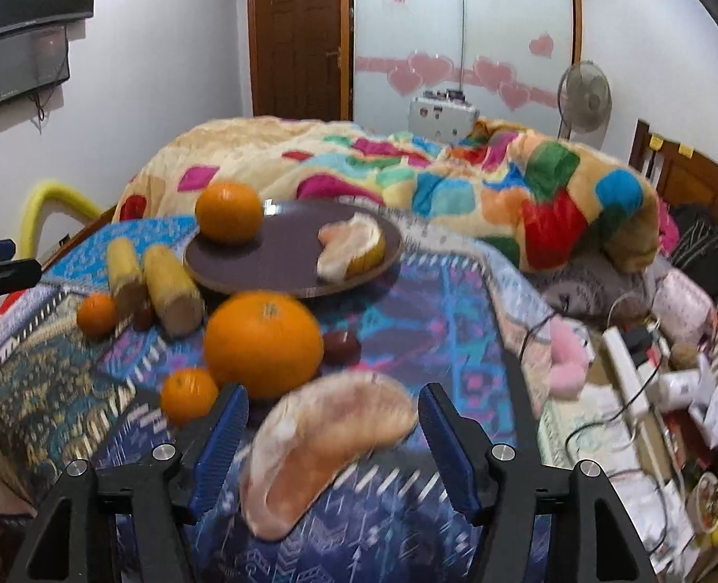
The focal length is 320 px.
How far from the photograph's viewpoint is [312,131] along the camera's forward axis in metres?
0.916

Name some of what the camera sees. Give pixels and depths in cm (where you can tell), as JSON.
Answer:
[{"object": "dark date", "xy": [341, 347], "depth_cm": 18.4}, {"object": "brown plate", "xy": [289, 268], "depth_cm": 26.1}, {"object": "pomelo segment", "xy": [354, 245], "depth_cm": 24.0}, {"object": "power strip", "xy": [625, 372]}]

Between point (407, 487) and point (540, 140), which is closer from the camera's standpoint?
point (407, 487)

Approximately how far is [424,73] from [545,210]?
1.645 metres

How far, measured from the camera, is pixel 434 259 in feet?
0.944

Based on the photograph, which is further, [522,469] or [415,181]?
[415,181]

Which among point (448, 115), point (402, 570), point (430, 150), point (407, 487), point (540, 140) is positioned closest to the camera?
point (402, 570)

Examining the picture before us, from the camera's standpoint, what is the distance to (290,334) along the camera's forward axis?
150mm

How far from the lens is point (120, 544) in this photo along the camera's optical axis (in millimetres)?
82

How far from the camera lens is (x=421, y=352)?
0.649 ft

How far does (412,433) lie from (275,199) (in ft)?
1.507

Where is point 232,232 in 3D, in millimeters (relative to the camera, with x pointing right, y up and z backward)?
(-110, 54, -264)

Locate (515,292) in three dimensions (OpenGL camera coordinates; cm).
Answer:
(24.5, 0.1, -45.8)

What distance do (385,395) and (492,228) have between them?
0.441 m

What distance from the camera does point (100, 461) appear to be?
10.9 centimetres

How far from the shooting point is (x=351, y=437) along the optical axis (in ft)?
0.445

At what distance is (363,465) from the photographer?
0.136 metres
